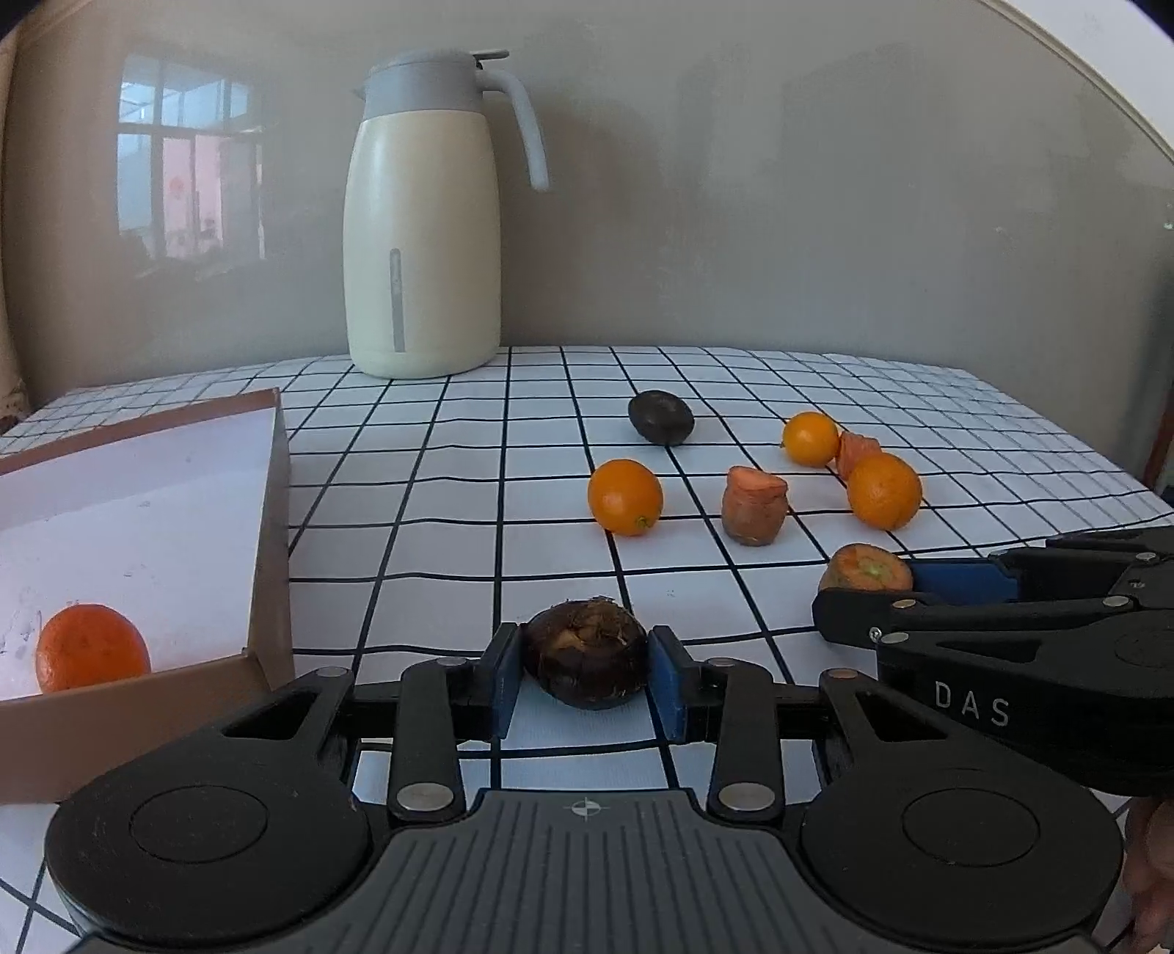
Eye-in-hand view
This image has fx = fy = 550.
Is the width of the dark small fruit @ [662, 419] over 8cm? Write 1 for yes and 0 for no.

0

With the cream thermos jug @ [422, 216] as the destination, does the box @ [161, 518] travel closer to the camera or farther from the camera?

Farther.

From the camera's view, to reach the dark small fruit @ [662, 419], which way must the box @ [161, 518] travel horizontally?

Right.

in this photo, which way does the dark small fruit @ [662, 419] have to slide to end up at the cream thermos jug @ [422, 216]: right or left?

Left.

Vertically in the frame, which direction is the cream thermos jug @ [422, 216] from the dark small fruit @ [662, 419]: down or up?

Up.

